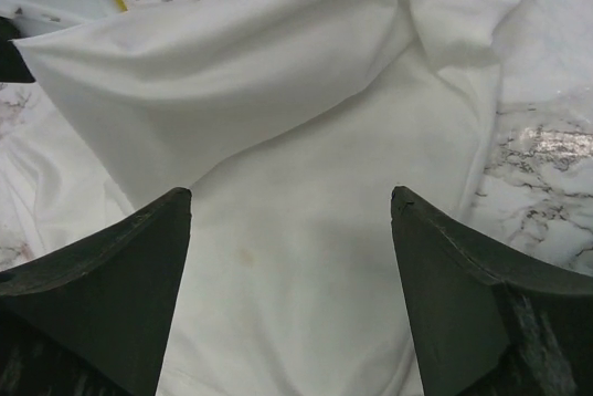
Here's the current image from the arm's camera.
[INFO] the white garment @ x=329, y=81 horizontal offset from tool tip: 1.6 cm right.
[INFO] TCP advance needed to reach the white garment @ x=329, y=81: 5.2 cm.
